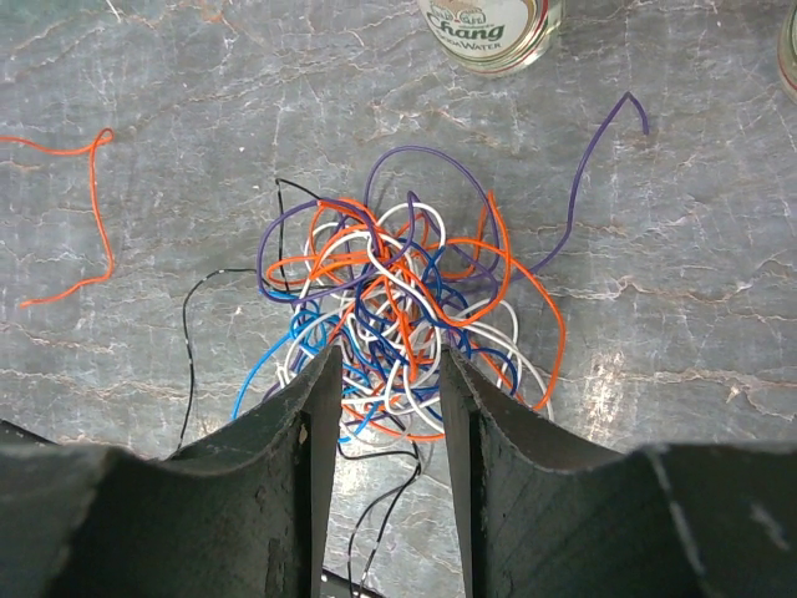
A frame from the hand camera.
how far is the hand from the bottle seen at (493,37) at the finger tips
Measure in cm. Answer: 14.1 centimetres
